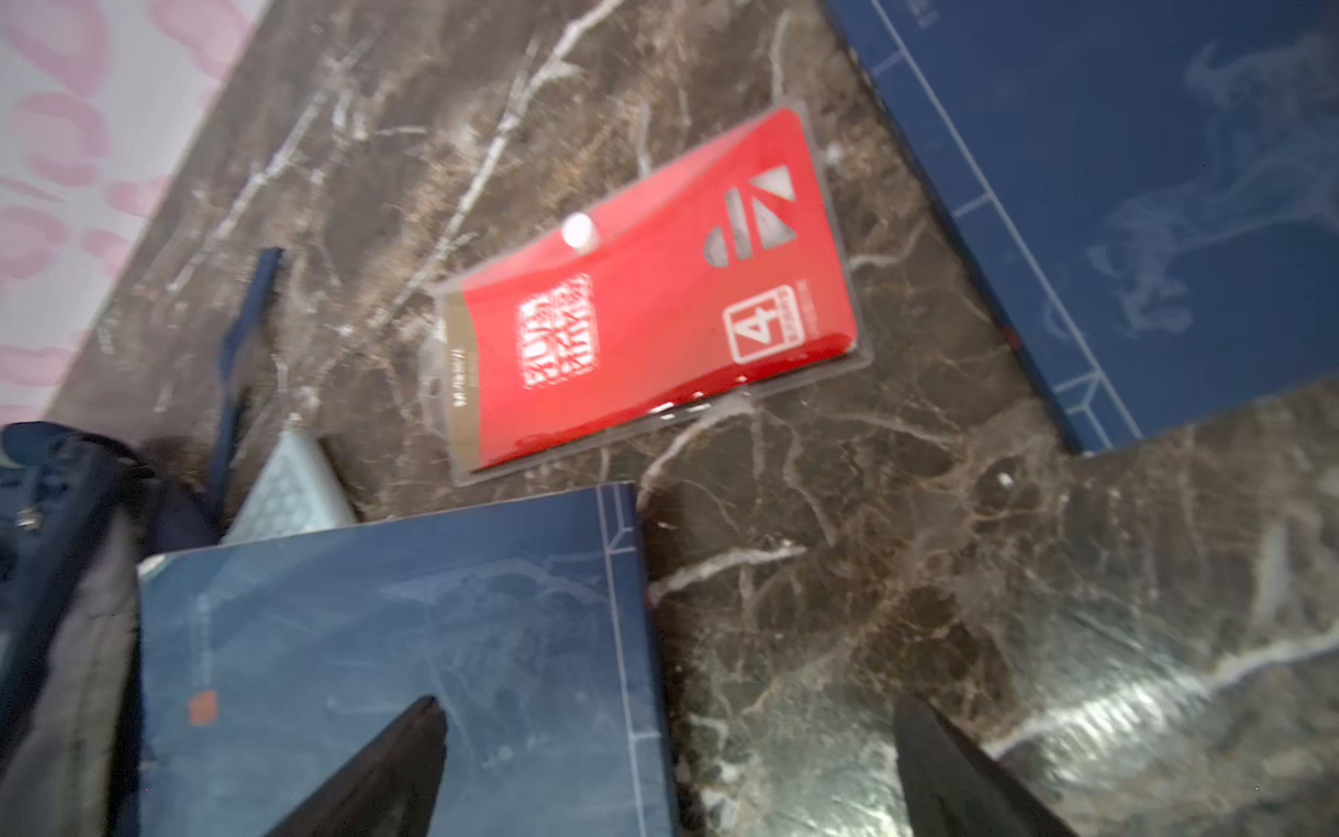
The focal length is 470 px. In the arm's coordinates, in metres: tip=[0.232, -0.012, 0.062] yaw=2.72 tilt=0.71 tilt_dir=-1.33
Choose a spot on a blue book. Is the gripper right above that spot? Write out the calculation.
Blue book: at (485, 608)
Where the gripper would land: (746, 605)
Gap right in the image ≈ -0.066 m
Gap up in the image ≈ 0.001 m
Image right, in the arm's axes = (cos(yaw), sin(yaw)) = (cos(2.72), sin(2.72)) = (-0.912, 0.409)
Image up, in the arm's axes = (-sin(yaw), cos(yaw)) = (-0.409, -0.912)
Move = gap right · image right + gap up · image up = -0.066 · (-0.912, 0.409) + 0.001 · (-0.409, -0.912) = (0.060, -0.028) m
Goal = tip + move = (0.232, -0.012) + (0.060, -0.028) = (0.292, -0.040) m
Length of the move = √(0.060² + (-0.028)²) = 0.066 m
Lined up (within 0.02 m)? 0.066 ≥ 0.02, so no
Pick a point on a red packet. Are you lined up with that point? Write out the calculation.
Red packet: at (593, 338)
Where the gripper would land: (746, 605)
Gap right in the image ≈ -0.055 m
Gap up in the image ≈ 0.083 m
Image right, in the arm's axes = (cos(yaw), sin(yaw)) = (cos(2.72), sin(2.72)) = (-0.912, 0.409)
Image up, in the arm's axes = (-sin(yaw), cos(yaw)) = (-0.409, -0.912)
Move = gap right · image right + gap up · image up = -0.055 · (-0.912, 0.409) + 0.083 · (-0.409, -0.912) = (0.016, -0.098) m
Goal = tip + move = (0.232, -0.012) + (0.016, -0.098) = (0.248, -0.110) m
Length of the move = √(0.016² + (-0.098)²) = 0.099 m
Lined up (within 0.02 m)? 0.099 ≥ 0.02, so no
